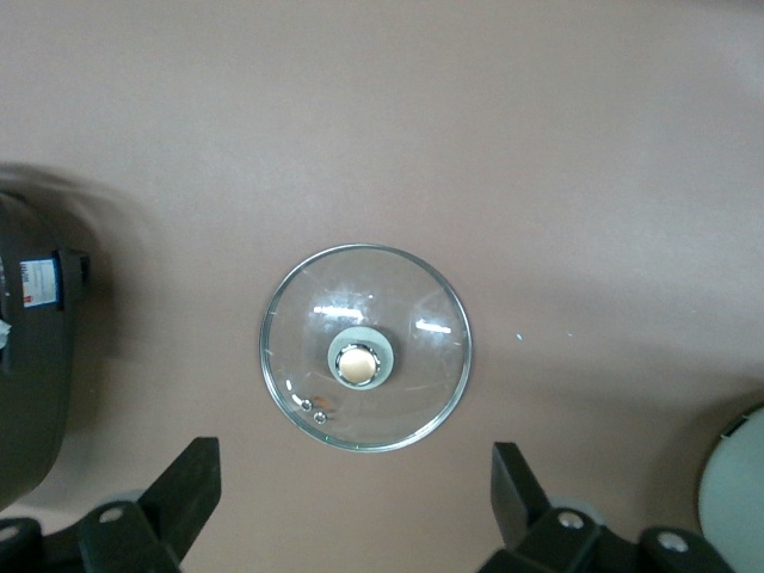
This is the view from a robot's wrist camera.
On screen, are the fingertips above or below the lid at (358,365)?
below

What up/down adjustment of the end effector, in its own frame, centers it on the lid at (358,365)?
down by 1.6 in

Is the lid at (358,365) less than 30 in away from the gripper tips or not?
yep

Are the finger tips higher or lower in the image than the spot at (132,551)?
higher

